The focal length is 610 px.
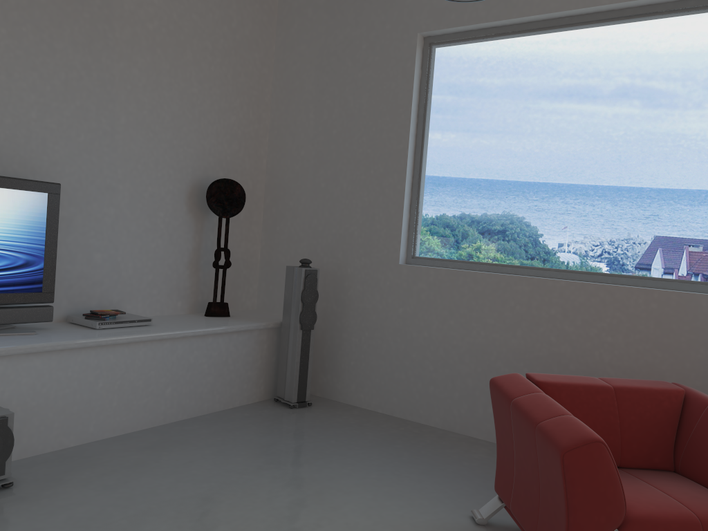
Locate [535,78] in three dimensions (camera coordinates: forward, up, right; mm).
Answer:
(4357, 1329, 1290)

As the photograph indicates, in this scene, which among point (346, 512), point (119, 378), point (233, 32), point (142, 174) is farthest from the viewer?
point (233, 32)

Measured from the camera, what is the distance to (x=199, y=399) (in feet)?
14.6

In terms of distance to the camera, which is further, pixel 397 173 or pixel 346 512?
pixel 397 173

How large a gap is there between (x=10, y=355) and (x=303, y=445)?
1806 millimetres

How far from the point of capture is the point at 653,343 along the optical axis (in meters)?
3.78

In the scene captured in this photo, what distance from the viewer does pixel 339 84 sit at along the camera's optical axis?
17.0 feet

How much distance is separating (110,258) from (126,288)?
0.27m

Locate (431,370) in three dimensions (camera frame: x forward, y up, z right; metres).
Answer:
(4.65, -0.80, 0.59)

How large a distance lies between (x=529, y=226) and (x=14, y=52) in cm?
354

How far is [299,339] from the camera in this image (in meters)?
4.83

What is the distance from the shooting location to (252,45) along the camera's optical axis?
538cm

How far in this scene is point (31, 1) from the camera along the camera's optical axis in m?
3.83

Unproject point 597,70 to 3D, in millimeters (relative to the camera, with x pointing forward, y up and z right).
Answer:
(4115, 1311, 1631)

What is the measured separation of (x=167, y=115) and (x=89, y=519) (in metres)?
3.03

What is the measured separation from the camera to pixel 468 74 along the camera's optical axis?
4651mm

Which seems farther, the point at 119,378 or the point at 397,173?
the point at 397,173

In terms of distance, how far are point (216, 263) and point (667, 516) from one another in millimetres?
3620

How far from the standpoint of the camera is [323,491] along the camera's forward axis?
3.29 meters

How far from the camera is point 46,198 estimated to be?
3.76 m

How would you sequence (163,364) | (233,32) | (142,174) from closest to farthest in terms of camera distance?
(163,364), (142,174), (233,32)

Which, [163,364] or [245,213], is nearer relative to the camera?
[163,364]

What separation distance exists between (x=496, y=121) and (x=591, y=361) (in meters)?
1.84
